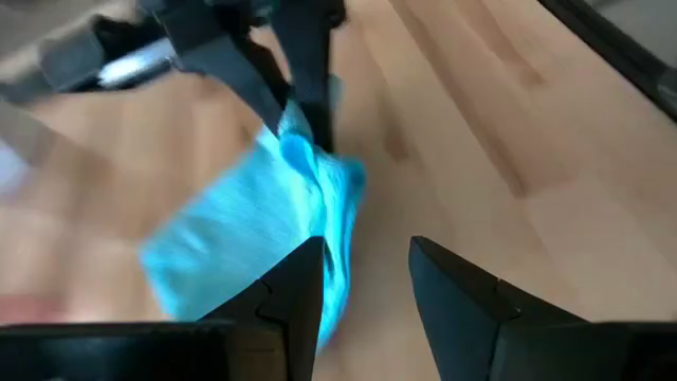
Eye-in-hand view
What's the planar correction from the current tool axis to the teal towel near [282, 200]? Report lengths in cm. It's 5.3 cm left and 3.5 cm down in the gripper's frame.
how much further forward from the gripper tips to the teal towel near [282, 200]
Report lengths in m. Estimated 0.136 m.
